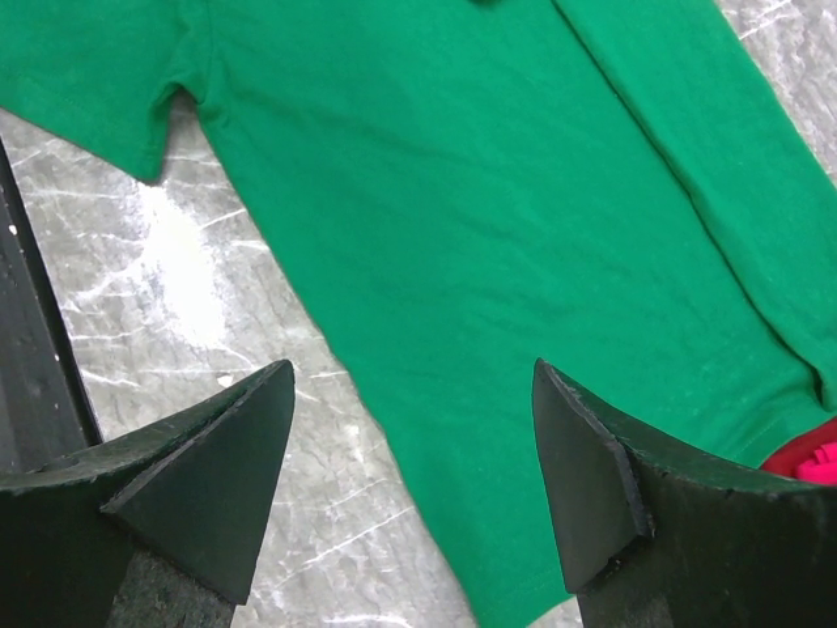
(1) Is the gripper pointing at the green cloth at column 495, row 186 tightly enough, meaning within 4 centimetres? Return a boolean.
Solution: False
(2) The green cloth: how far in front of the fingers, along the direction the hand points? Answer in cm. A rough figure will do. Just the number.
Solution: 20
